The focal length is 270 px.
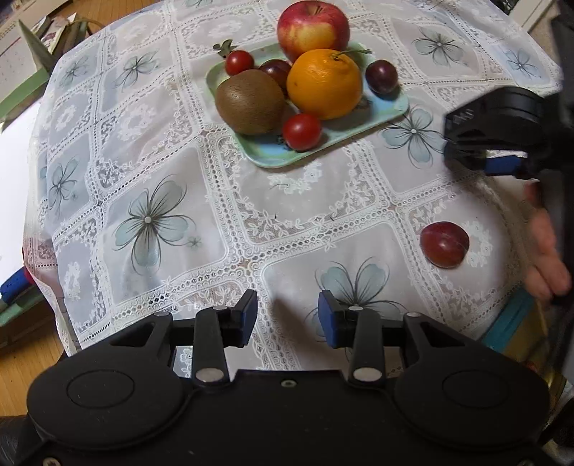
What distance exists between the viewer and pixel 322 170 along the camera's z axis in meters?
0.223

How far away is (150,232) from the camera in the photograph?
0.640ft

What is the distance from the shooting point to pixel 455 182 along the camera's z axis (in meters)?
0.222

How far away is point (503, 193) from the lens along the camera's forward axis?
0.217 metres

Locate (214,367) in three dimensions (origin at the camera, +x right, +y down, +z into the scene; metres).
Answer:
(-0.020, 0.036, 0.063)

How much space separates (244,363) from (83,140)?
1.023 ft

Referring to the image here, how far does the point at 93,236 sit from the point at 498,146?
0.342m

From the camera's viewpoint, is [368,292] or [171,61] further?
[171,61]

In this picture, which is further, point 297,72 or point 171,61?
point 171,61

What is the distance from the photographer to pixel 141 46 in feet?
0.902

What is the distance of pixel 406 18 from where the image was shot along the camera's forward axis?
256mm

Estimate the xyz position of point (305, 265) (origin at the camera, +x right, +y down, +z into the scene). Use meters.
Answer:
(0.012, 0.022, 0.197)

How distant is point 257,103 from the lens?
192 mm

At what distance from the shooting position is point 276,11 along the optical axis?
27.5 centimetres

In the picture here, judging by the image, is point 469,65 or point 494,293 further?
point 469,65

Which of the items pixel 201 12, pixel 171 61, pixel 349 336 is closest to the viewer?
pixel 349 336

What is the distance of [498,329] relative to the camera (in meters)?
0.164

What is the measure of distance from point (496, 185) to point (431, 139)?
0.089 metres

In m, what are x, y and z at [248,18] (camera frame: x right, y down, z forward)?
(-0.056, -0.296, 0.274)

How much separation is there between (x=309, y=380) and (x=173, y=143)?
0.229 meters

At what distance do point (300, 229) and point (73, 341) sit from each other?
29.2 cm

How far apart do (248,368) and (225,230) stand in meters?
0.104

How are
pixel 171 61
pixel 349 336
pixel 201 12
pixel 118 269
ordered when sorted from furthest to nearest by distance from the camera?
pixel 201 12
pixel 171 61
pixel 118 269
pixel 349 336
